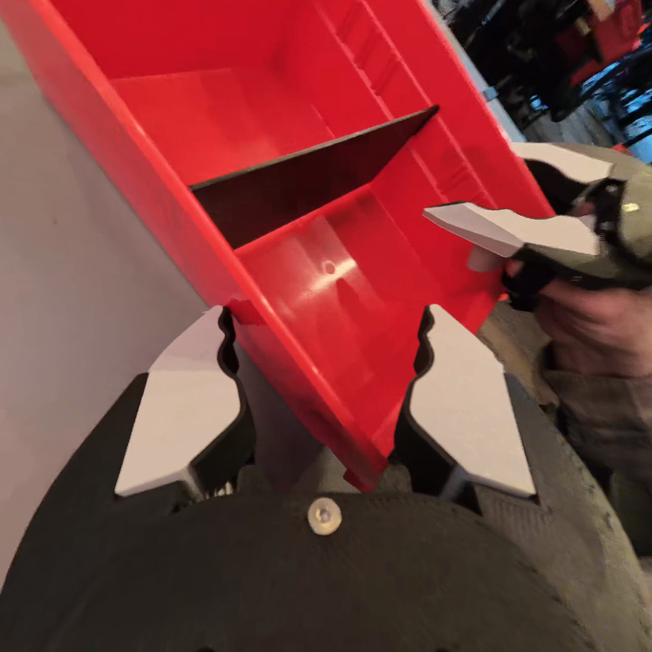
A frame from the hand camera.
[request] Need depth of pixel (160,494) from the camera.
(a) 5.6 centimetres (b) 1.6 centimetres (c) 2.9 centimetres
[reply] a
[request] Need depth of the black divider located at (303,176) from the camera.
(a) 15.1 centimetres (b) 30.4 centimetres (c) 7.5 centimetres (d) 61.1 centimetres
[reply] a
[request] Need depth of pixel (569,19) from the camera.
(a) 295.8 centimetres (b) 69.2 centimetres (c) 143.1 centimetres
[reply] c
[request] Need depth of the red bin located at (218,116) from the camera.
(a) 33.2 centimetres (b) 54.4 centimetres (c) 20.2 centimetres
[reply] c
